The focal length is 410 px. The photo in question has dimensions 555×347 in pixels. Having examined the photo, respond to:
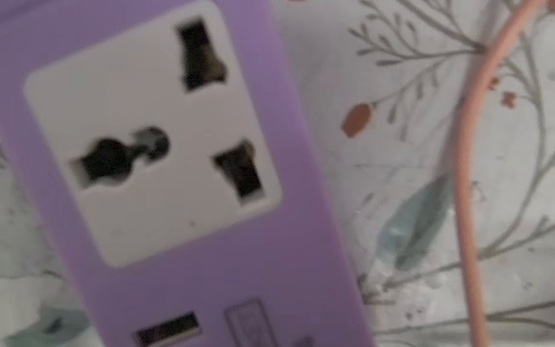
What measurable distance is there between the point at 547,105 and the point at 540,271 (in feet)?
0.129

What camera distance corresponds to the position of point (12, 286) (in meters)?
0.097

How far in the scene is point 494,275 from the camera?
4.16 inches

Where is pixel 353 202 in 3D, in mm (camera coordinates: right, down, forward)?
(18, 7, 99)

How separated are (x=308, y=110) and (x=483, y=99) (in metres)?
0.040

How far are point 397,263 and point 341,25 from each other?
5.5 cm

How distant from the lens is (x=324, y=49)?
91mm

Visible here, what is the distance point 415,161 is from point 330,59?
0.100 feet

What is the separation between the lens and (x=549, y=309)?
10.9cm

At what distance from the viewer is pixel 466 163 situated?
0.324 feet

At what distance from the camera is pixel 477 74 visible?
0.094 metres

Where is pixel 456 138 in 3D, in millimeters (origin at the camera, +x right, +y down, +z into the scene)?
(41, -8, 97)

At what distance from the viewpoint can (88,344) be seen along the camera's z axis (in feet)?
0.335

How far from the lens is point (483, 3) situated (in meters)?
0.091

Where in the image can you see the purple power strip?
(140,148)
